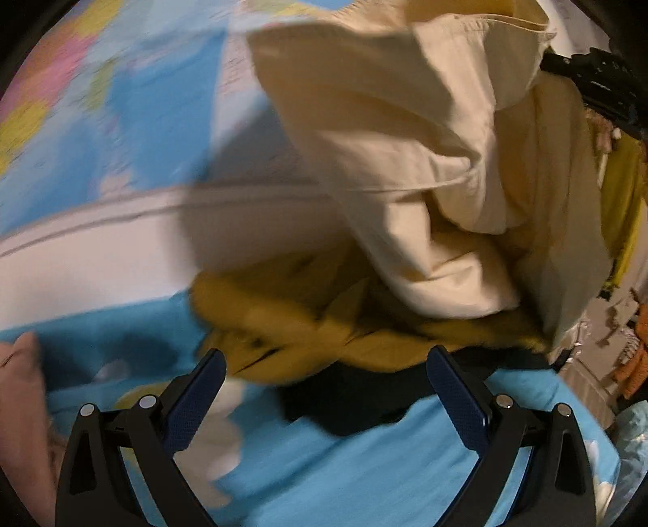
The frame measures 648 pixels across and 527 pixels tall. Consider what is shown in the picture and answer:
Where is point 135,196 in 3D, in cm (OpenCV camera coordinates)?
(-16.8, -7.2, 16.6)

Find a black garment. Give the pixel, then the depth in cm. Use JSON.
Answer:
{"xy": [357, 401], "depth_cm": 17.3}

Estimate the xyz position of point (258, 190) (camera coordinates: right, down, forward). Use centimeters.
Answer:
(-6.4, -8.4, 22.6)

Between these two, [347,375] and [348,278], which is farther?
[348,278]

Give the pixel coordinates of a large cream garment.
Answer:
[425, 162]

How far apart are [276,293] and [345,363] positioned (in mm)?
79

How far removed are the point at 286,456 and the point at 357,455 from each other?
0.183 ft

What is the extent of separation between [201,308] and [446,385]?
0.20m

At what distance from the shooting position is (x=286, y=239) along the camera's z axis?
0.886 ft

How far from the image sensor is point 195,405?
76mm

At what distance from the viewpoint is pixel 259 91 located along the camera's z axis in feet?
0.57

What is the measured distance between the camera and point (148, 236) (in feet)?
0.63

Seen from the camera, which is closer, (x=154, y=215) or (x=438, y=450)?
(x=438, y=450)

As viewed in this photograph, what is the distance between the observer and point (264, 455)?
5.96 inches

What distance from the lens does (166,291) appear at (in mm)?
225

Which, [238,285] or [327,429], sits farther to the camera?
[238,285]

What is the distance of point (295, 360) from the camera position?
0.18 m

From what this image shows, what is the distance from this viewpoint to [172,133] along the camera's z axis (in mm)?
157

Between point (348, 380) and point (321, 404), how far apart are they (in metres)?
0.03

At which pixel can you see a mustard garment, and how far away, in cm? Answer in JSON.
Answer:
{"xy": [284, 316], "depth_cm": 18.5}

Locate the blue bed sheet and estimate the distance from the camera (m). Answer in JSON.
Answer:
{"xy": [365, 478], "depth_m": 0.142}
